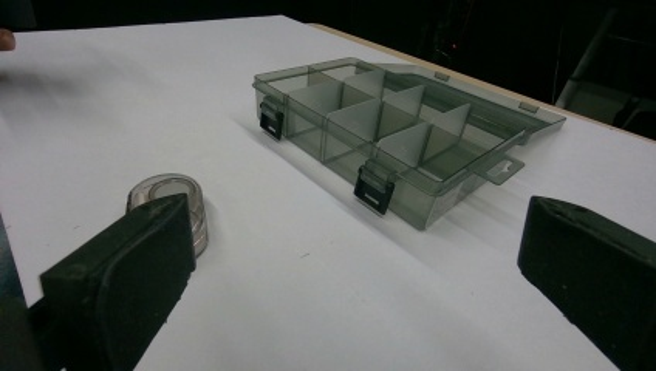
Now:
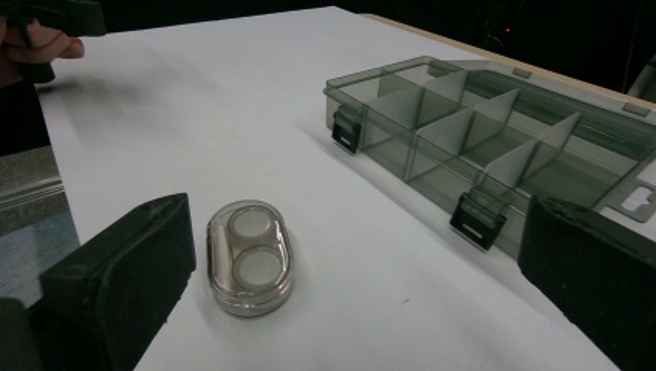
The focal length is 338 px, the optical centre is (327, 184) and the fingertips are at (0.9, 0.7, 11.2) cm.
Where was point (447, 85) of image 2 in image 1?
[366, 82]
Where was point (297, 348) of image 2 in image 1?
[205, 291]
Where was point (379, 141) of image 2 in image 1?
[304, 130]
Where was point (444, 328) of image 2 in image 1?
[336, 274]
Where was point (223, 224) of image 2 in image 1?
[144, 193]
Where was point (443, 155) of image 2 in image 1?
[356, 140]
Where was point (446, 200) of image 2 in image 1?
[353, 175]
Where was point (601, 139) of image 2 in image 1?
[487, 126]
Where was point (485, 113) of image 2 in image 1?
[393, 104]
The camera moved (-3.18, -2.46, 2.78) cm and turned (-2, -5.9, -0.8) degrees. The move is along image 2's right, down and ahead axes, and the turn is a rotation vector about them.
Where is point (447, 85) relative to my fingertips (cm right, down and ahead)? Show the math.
Same point in image 1: (366, 82)
Lens distortion: small
Without the rotation = (366, 82) rotated by (2, 5.9, 0.8) degrees = (404, 68)
Shift in x = 404 − 447 = -43 px
Pixels from centre = 404 − 327 = 77 px
Depth = (focal length × move right − pixels from centre × move ahead) / shift = (338 × (-3.18) − 77 × 2.78) / (-43) = (-1074.84 − 214.06) / (-43) = -1288.9 / (-43) = 30.0 cm
Right of the camera = (x − centre x) × depth / focal length = (447 − 327) × 30.0 / 338 = 10.7 cm
Down from the camera = (y − centre y) × depth / focal length = (85 − 184) × 30.0 / 338 = -8.8 cm
From the fingertips = (right, down, depth) − fingertips = (10.7, -8.8, 30.0) − (0.9, 0.7, 11.2) = (9.8, -9.5, 18.8) cm
Is that point where the fingertips would close? no
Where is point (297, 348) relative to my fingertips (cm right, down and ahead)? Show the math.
Same point in image 1: (205, 291)
Lens distortion: small
Without the rotation = (205, 291) rotated by (2, 5.9, 0.8) degrees = (243, 274)
Shift in y = 274 − 348 = -74 px
Pixels from centre = 274 − 184 = 90 px
Depth = (focal length × move down − pixels from centre × move ahead) / shift = (338 × (-2.46) − 90 × 2.78) / (-74) = (-831.48 − 250.2) / (-74) = -1081.68 / (-74) = 14.6 cm
Right of the camera = (x − centre x) × depth / focal length = (297 − 327) × 14.6 / 338 = -1.3 cm
Down from the camera = (y − centre y) × depth / focal length = (348 − 184) × 14.6 / 338 = 7.1 cm
From the fingertips = (right, down, depth) − fingertips = (-1.3, 7.1, 14.6) − (0.9, 0.7, 11.2) = (-2.2, 6.4, 3.4) cm
Is that point where the fingertips would close? no
